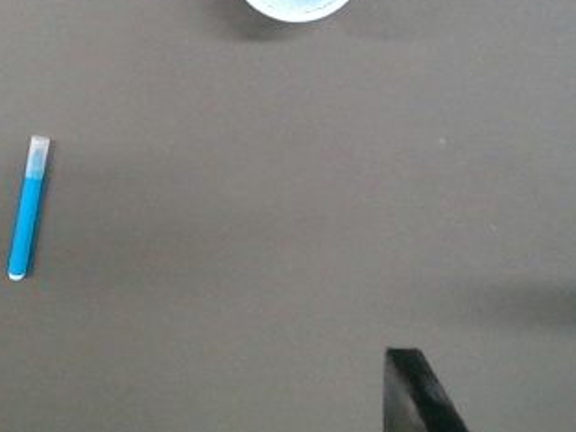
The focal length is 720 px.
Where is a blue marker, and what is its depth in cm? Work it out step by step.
Location: (37, 157)
Opposite edges: (15, 280), (41, 136)
Size in pixels = √((41 - 15)² + (280 - 136)²) = 146 px
True size ≈ 13.3 cm
Depth = focal length · true size / size in pixels = 720 · 13.3 / 146 = 65.6 cm
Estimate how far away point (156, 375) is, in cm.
65.6
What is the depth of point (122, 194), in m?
0.619
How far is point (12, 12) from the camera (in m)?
0.593
